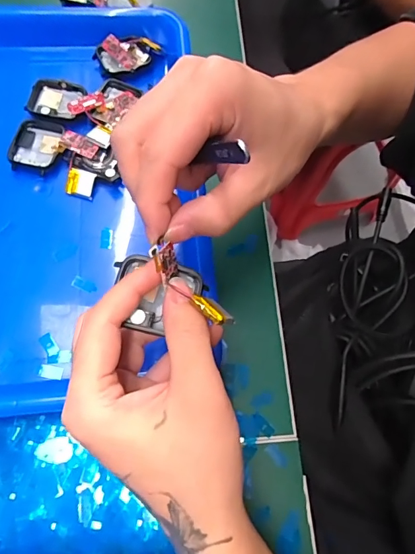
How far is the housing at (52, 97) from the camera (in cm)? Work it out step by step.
Endpoints: (30, 94), (87, 94)
Real span ≈ 4.7 cm
Apparent span = 87 - 30 = 57 px
Focal length ≈ 410 px
Distance = focal length * real span / apparent span = 410 * 4.7 / 57 = 33.8 cm
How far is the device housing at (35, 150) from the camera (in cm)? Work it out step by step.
Endpoints: (54, 123), (42, 174)
Real span ≈ 4.2 cm
Apparent span = sqrt((54 - 42)^2 + (174 - 123)^2) = 52 px
Distance = focal length * real span / apparent span = 410 * 4.2 / 52 = 33.1 cm
